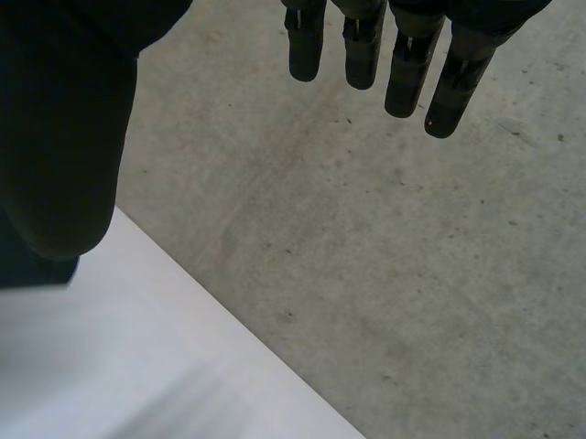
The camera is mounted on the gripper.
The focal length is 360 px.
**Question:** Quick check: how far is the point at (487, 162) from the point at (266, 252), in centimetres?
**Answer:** Roughly 41.1 cm.

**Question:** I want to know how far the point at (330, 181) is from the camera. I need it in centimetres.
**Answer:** Maybe 65.4 cm.

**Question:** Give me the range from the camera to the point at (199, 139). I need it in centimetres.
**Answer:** About 72.5 cm.

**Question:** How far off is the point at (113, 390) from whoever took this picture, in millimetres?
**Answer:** 426 mm or so.

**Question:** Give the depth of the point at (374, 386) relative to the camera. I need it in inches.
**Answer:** It's roughly 24.8 in from the lens.

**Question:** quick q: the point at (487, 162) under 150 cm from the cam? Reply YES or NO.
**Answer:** YES.

